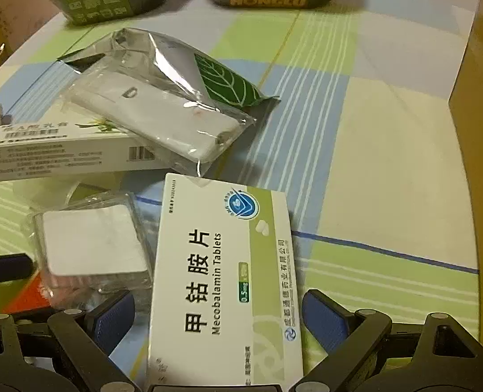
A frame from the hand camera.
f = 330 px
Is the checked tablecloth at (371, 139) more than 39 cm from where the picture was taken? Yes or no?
No
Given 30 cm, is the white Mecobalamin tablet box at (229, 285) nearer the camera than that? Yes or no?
Yes
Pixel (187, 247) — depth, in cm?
15.4 cm
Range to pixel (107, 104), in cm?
21.0 cm
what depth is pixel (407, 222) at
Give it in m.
0.198 m
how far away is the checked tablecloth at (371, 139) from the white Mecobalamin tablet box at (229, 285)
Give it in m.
0.164 m
